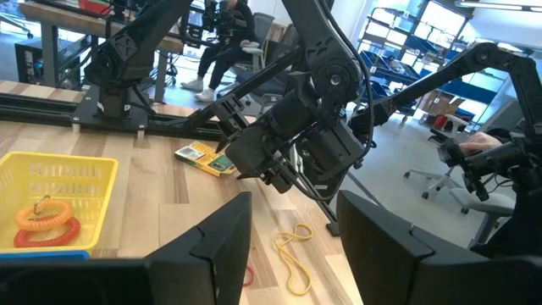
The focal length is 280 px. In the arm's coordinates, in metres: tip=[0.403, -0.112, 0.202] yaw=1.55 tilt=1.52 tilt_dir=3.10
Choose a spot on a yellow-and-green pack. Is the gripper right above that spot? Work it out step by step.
Yellow-and-green pack: pixel (196, 153)
Where the gripper would land: below the picture
Offset right in the picture ≈ -0.113 m
Offset up in the picture ≈ 0.388 m
Picture right, in the arm's axes = (cos(yaw), sin(yaw)) = (cos(1.55), sin(1.55)) = (0.021, 1.000)
Picture up, in the arm's axes = (-sin(yaw), cos(yaw)) = (-1.000, 0.021)
Move = offset right × picture right + offset up × picture up = -0.113 × (0.021, 1.000) + 0.388 × (-1.000, 0.021) = (-0.390, -0.105) m
Goal = tip + move = (0.403, -0.112) + (-0.390, -0.105) = (0.013, -0.217) m
Distance to move = √((-0.390)² + (-0.105)²) = 0.404 m
Lined up (within 0.02 m)? 0.404 ≥ 0.02, so no
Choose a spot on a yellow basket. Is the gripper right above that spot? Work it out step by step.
Yellow basket: pixel (72, 178)
Where the gripper would land: below the picture
Offset right in the picture ≈ -0.229 m
Offset up in the picture ≈ 0.211 m
Picture right, in the arm's axes = (cos(yaw), sin(yaw)) = (cos(1.55), sin(1.55)) = (0.021, 1.000)
Picture up, in the arm's axes = (-sin(yaw), cos(yaw)) = (-1.000, 0.021)
Move = offset right × picture right + offset up × picture up = -0.229 × (0.021, 1.000) + 0.211 × (-1.000, 0.021) = (-0.216, -0.225) m
Goal = tip + move = (0.403, -0.112) + (-0.216, -0.225) = (0.187, -0.337) m
Distance to move = √((-0.216)² + (-0.225)²) = 0.312 m
Lined up (within 0.02 m)? 0.312 ≥ 0.02, so no
